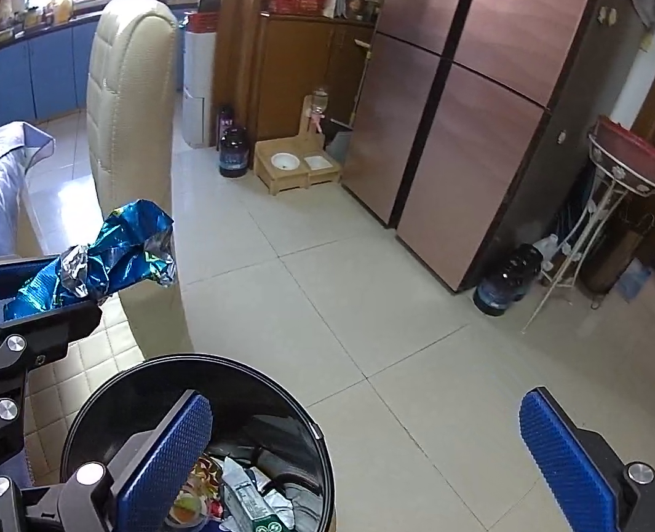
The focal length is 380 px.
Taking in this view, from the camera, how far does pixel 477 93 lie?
105.8 cm

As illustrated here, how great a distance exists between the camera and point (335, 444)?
0.936 m

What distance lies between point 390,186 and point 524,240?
2.018 ft

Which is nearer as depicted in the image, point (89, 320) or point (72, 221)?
point (89, 320)

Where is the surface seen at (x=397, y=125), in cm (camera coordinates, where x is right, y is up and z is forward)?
(26.6, 55.8, 140.9)

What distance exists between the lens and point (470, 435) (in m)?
0.994

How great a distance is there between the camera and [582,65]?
0.820 metres

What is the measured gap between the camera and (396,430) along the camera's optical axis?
3.225ft

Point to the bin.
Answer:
(318, 518)

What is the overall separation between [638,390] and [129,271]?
184.2cm

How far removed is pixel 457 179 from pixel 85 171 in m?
1.901

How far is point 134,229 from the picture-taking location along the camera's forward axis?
0.141 m

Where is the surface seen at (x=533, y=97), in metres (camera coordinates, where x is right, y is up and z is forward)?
(0.575, 0.498, 0.898)

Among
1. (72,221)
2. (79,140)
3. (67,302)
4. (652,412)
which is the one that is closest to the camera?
(67,302)

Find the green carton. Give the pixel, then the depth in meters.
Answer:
[263, 524], 0.308 meters

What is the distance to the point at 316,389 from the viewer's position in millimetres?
1051

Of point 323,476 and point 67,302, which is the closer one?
point 67,302

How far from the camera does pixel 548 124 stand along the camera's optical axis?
0.938 metres

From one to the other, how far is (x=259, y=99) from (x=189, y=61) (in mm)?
586
